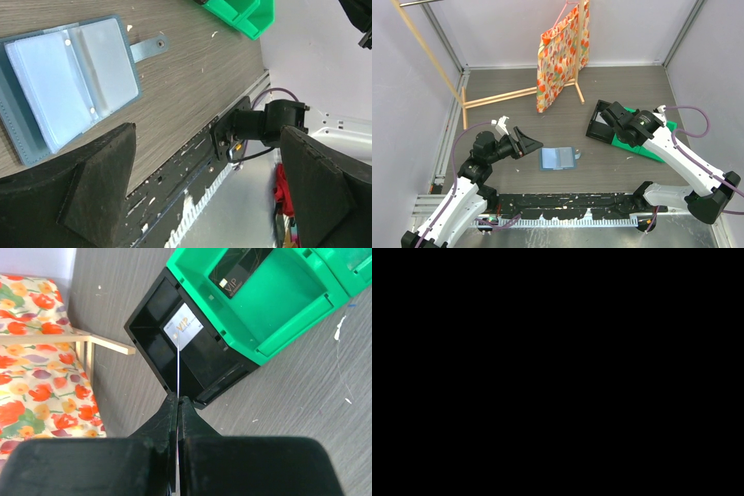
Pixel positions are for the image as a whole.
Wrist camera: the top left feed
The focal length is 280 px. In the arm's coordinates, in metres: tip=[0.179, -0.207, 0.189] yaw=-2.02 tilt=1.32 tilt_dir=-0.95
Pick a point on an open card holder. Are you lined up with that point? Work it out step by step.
Open card holder: pixel (60, 79)
Spot straight below the gripper: (24, 129)
Error right in the picture: about 0.022 m
Error up in the picture: about 0.044 m
Picture right, in the arm's axes = (cos(yaw), sin(yaw)) = (cos(-2.02), sin(-2.02)) = (-0.434, -0.901)
Picture up, in the arm's axes = (-sin(yaw), cos(yaw)) = (0.901, -0.434)
Move = error right * picture right + error up * picture up = 0.022 * (-0.434, -0.901) + 0.044 * (0.901, -0.434) = (0.030, -0.039) m
New position = tip + move = (0.179, -0.207) + (0.030, -0.039) = (0.209, -0.246) m
Distance to move = sqrt(0.030^2 + (-0.039)^2) = 0.049 m
Lined up (within 0.02 m)? 0.049 >= 0.02, so no
